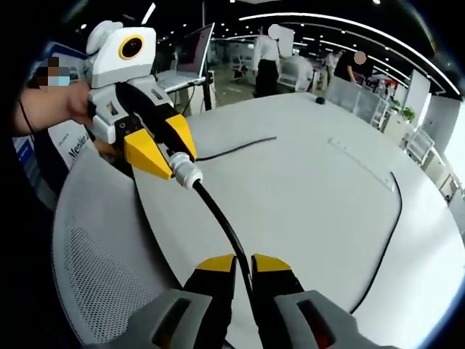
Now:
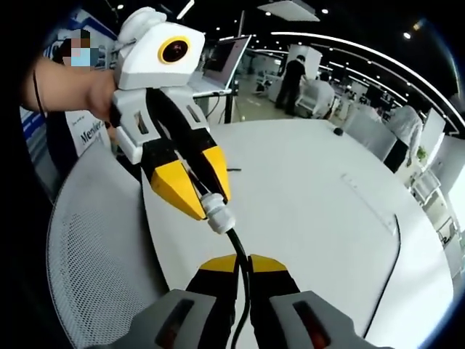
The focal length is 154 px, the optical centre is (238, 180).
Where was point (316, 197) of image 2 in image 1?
[305, 162]
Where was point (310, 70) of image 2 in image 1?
[285, 48]
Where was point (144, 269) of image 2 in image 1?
[148, 261]
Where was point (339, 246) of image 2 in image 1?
[338, 206]
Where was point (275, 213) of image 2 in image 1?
[266, 183]
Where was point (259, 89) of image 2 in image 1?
[237, 76]
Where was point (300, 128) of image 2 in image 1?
[281, 103]
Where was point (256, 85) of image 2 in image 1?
[233, 72]
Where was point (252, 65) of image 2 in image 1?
[226, 53]
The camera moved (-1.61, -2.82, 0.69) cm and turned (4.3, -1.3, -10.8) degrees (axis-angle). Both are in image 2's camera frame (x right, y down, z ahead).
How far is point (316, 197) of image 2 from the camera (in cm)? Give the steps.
Match in image 1: (305, 162)
Lens distortion: too large to triangulate
Depth ≈ 36.8 cm
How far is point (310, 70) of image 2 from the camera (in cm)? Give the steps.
Match in image 1: (285, 48)
Lens distortion: too large to triangulate
Depth ≈ 342.2 cm
